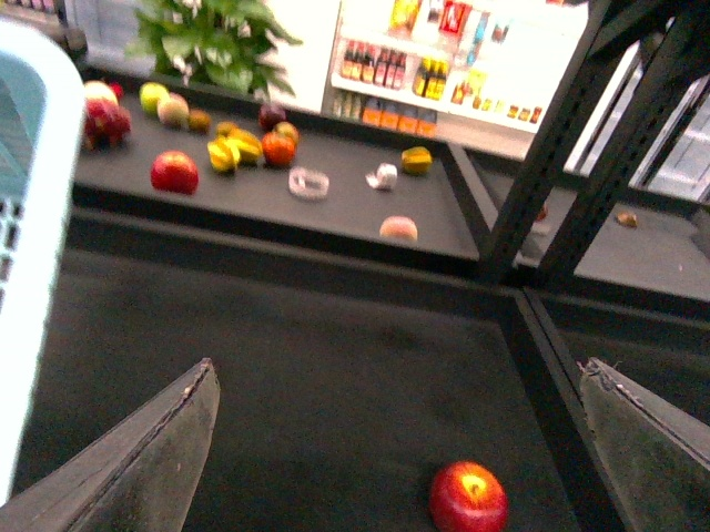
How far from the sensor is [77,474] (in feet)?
0.22

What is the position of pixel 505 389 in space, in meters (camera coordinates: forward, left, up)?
(0.685, -0.232, -0.184)

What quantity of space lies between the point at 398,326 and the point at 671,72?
0.55m

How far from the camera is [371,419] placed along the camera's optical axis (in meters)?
0.58

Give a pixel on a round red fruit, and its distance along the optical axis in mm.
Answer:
(468, 494), 468 mm

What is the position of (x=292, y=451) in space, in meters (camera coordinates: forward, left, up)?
(0.523, 0.075, -0.215)

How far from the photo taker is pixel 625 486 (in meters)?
0.09

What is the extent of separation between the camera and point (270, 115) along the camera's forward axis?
136.2cm

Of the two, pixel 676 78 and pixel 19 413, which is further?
pixel 676 78

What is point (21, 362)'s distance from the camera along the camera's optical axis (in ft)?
0.60

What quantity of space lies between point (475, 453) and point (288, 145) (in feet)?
2.96

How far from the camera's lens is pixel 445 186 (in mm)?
1312

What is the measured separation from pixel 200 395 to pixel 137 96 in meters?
1.54

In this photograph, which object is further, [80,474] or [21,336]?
[21,336]

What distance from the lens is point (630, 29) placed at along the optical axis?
55.9 centimetres

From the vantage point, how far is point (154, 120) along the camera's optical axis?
4.113ft

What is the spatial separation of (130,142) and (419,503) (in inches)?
41.71

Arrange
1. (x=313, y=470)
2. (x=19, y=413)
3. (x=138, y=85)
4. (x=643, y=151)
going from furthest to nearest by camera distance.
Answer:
1. (x=138, y=85)
2. (x=643, y=151)
3. (x=313, y=470)
4. (x=19, y=413)
